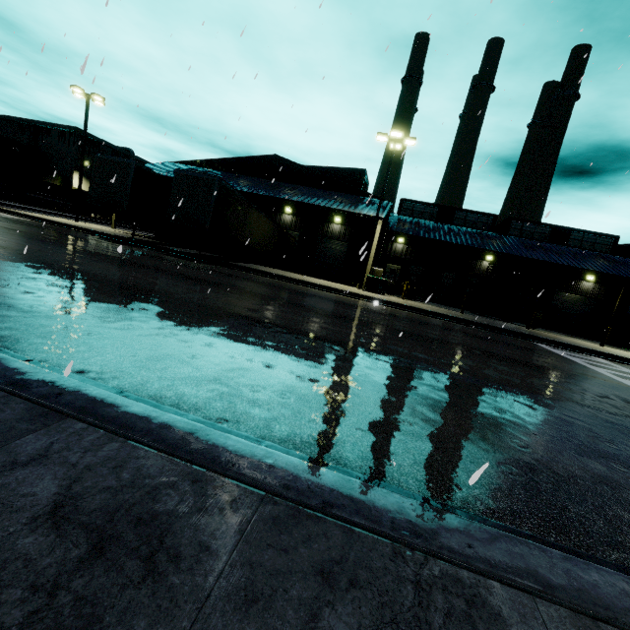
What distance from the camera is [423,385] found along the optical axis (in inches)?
188

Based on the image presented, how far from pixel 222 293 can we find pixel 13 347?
594 centimetres

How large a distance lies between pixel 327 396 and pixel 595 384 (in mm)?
8187

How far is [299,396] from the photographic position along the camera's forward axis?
344 centimetres

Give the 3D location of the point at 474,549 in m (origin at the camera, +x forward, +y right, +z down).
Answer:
(1.51, 0.77, 1.13)

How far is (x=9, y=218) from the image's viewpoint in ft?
61.0

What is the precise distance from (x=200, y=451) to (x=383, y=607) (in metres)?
1.12

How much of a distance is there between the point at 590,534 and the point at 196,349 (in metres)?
4.15

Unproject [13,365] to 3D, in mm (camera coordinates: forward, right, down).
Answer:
(2213, -2120, 356)

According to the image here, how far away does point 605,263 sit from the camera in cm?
2825

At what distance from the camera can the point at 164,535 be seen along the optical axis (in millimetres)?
1263

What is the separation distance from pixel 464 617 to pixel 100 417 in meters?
2.03

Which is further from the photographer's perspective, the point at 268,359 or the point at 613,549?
the point at 268,359

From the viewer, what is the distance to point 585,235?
3372 centimetres

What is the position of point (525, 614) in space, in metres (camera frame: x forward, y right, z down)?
(1.27, 0.85, 1.21)

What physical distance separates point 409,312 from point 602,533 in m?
13.9

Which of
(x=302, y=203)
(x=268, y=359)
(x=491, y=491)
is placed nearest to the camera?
(x=491, y=491)

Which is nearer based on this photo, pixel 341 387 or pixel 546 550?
pixel 546 550

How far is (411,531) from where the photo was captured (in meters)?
1.54

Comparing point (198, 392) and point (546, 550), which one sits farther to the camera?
point (198, 392)

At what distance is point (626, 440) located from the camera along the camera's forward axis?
437 centimetres

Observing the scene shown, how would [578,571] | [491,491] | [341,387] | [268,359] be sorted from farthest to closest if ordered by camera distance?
[268,359] > [341,387] > [491,491] > [578,571]

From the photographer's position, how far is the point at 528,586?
1.38 metres
